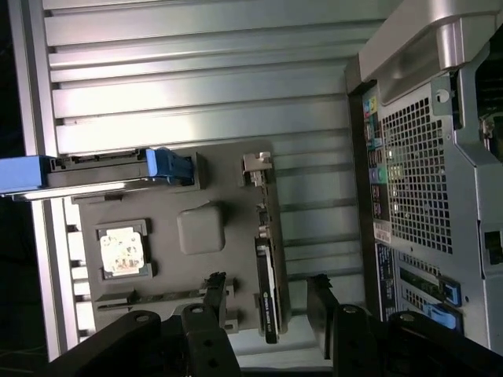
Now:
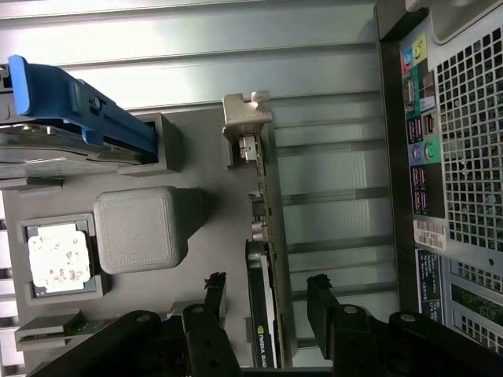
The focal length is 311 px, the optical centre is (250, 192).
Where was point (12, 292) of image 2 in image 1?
[85, 277]
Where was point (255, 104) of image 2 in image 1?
[262, 159]
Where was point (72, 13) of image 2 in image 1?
[126, 75]
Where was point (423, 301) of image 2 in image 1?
[381, 280]
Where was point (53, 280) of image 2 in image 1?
[117, 267]
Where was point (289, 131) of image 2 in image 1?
[284, 158]
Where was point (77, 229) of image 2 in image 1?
[134, 231]
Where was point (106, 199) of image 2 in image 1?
[184, 214]
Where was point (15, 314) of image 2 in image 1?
[86, 293]
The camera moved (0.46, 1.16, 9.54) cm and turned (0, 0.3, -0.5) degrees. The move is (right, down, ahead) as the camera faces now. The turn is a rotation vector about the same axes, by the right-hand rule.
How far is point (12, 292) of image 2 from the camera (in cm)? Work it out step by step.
Match in image 1: (85, 277)
Lens distortion: small
Corrected for the turn = (85, 277) rotated by (0, -0.3, 0.5) degrees = (82, 276)
Shift in x = 82 - 12 = 70 px
Pixels from centre = 82 - 250 = -168 px
Depth = (focal length · move right - pixels from centre · move ahead) / shift = (311 · 0.46 - (-168) · 9.54) / 70 = (143.06 - (-1602.72)) / 70 = 1745.78 / 70 = 24.9 cm
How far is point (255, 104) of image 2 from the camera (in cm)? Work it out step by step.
Match in image 1: (262, 159)
Lens distortion: small
Corrected for the turn = (262, 159) rotated by (0, -0.3, 0.5) degrees = (261, 159)
Shift in y = 159 - 104 = 55 px
Pixels from centre = 159 - 192 = -33 px
Depth = (focal length · move down - pixels from centre · move ahead) / shift = (311 · 1.16 - (-33) · 9.54) / 55 = (360.76 - (-314.82)) / 55 = 675.58 / 55 = 12.3 cm
